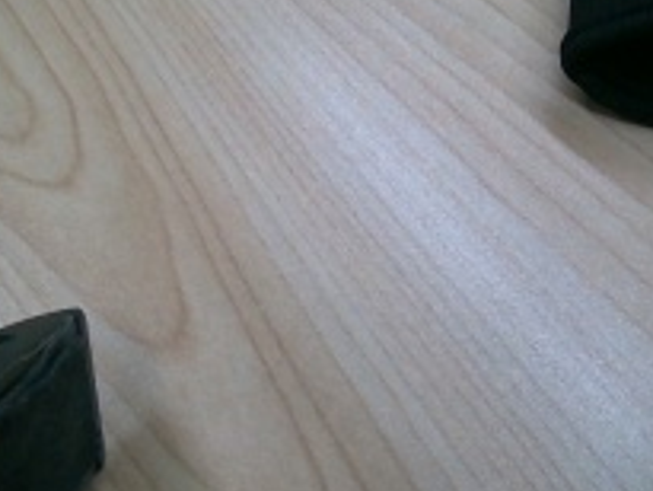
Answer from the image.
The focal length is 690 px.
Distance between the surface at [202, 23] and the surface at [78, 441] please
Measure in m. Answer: 0.087 meters
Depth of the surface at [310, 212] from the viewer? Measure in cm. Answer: 11.6 centimeters
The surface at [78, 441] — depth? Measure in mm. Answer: 81 millimeters
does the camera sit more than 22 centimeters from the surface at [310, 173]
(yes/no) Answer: no
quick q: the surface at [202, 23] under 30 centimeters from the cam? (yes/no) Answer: yes
